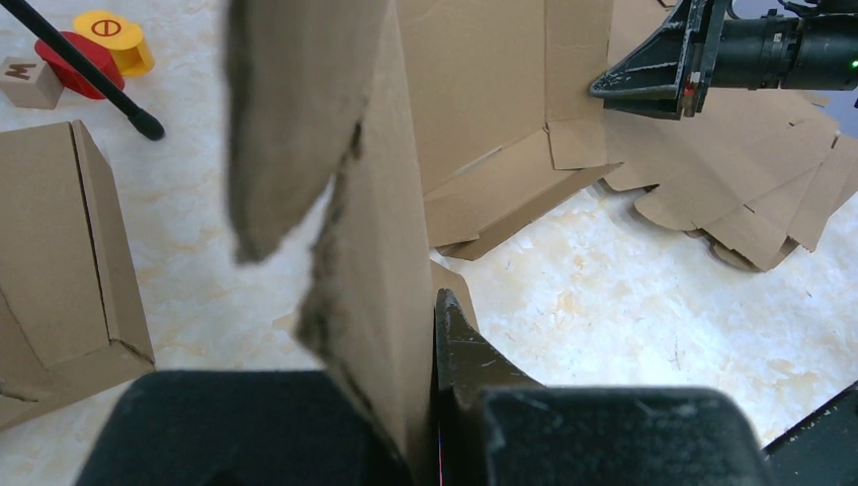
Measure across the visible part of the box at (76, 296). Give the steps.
Actual span: about 19.7 cm
Opposite edges: (76, 122), (76, 400)
Span in the image = 400 - 122 = 278 px
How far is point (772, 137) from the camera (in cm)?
54.7
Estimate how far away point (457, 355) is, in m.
0.089
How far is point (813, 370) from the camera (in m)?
0.415
